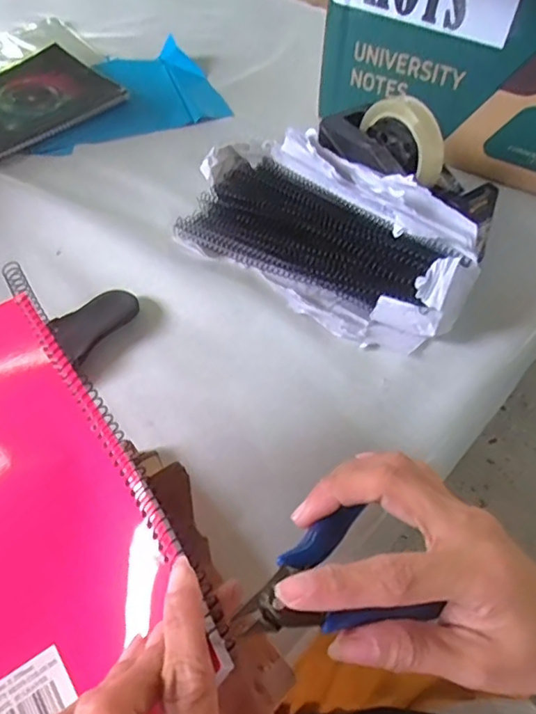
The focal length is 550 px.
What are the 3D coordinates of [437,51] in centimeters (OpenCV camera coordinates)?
(18.9, -34.0, 61.0)

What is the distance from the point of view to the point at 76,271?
55.2cm

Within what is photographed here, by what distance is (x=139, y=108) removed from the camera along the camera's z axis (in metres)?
0.756

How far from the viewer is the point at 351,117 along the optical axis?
0.576 m

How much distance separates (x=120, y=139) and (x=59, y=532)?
0.595m

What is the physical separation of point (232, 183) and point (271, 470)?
34.3cm

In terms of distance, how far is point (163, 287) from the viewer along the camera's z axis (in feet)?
1.754

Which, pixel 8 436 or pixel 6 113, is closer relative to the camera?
pixel 8 436

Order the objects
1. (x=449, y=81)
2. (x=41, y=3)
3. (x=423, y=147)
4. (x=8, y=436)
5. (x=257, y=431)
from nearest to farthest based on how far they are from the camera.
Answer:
(x=8, y=436)
(x=257, y=431)
(x=423, y=147)
(x=449, y=81)
(x=41, y=3)

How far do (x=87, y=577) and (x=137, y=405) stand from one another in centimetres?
22.8

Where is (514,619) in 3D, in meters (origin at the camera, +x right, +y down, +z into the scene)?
(0.095, 0.102, 0.212)

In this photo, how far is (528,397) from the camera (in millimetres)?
1405

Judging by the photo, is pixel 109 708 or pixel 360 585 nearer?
pixel 109 708

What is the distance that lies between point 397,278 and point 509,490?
37.71 inches

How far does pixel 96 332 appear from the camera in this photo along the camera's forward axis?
1.605 feet

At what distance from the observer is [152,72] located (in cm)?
80.9

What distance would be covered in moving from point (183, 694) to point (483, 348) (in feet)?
1.361

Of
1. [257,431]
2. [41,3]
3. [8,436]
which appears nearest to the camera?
[8,436]

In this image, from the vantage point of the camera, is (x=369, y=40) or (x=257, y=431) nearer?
(x=257, y=431)

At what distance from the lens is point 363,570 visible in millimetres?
206

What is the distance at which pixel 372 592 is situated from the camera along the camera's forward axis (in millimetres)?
201

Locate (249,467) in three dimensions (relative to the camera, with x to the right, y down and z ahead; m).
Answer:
(-0.014, 0.085, 0.424)

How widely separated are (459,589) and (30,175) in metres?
0.631
